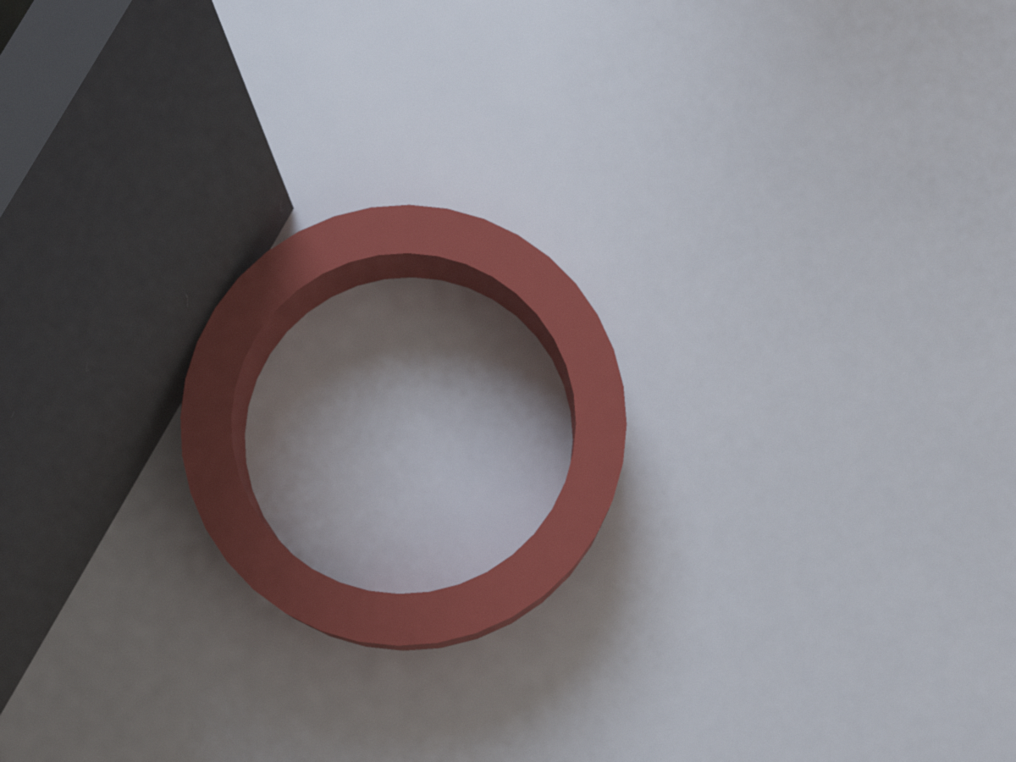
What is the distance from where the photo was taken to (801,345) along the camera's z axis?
1.556 feet

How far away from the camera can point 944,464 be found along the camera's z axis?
0.469m

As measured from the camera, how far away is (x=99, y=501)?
446 mm

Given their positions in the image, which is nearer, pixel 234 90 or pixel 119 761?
pixel 234 90

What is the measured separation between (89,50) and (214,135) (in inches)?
3.14

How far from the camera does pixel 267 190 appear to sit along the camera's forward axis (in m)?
0.447

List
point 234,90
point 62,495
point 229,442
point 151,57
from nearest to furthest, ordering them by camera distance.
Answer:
point 151,57 → point 234,90 → point 62,495 → point 229,442

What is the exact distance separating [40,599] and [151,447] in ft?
0.149

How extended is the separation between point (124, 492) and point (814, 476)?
0.159 metres

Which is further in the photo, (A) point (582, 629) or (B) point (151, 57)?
(A) point (582, 629)

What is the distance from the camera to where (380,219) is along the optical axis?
45.5 cm

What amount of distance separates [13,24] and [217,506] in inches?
4.60

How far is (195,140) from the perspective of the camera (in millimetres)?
378

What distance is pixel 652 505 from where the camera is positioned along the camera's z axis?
46.8 cm

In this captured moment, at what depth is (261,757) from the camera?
45.7cm

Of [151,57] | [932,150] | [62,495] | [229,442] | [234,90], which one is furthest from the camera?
[932,150]

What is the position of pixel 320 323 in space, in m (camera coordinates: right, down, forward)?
(-0.044, -0.014, 0.475)

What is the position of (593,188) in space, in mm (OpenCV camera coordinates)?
(20, -46, 481)

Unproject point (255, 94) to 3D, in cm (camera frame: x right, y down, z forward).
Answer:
(-6.0, -6.9, 48.5)

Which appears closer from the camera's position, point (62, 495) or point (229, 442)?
point (62, 495)

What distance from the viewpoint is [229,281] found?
45.7cm

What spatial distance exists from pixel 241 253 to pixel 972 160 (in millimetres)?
174

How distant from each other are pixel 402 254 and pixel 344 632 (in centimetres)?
8.5
